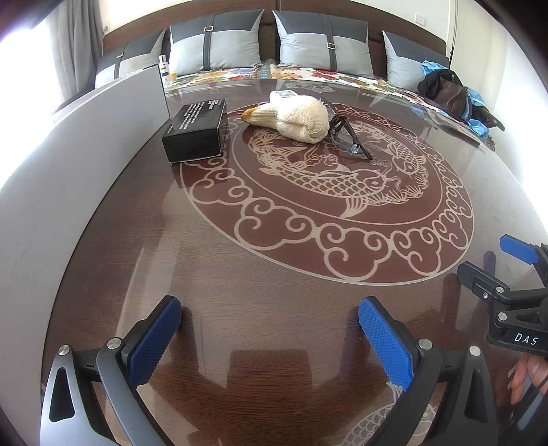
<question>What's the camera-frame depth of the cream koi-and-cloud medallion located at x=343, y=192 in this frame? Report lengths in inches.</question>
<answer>7 in</answer>
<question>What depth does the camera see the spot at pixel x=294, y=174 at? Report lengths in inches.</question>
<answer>7 in</answer>
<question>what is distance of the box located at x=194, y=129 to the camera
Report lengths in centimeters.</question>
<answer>17 cm</answer>
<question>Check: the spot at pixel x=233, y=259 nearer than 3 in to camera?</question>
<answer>no</answer>
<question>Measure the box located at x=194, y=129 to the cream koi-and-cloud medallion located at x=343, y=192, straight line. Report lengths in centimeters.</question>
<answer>15 cm</answer>
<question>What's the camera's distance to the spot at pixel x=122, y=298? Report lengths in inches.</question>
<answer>5 in</answer>
